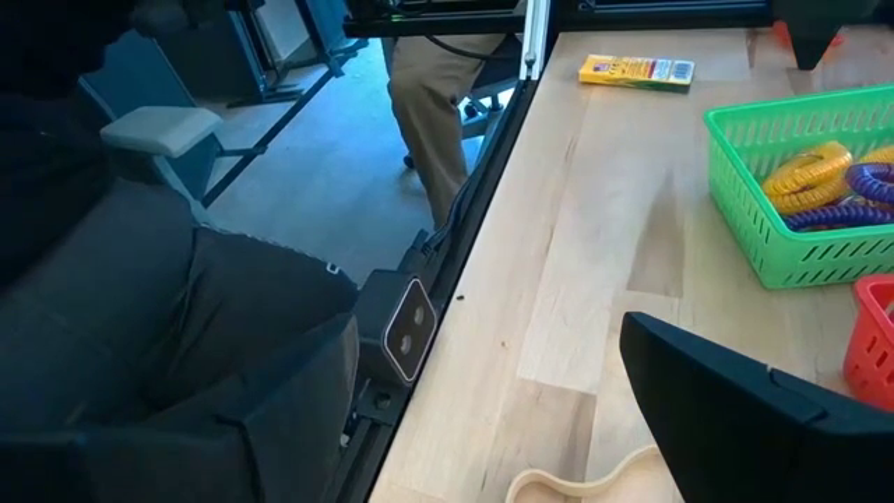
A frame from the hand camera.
If one arm comes in from the left edge of the photo and another from the right, which arm is farther from the red basket at (870, 348), left or right? Left.
With the camera held level facing south, which way from centre lies the red basket at (870, 348), west or east? West.
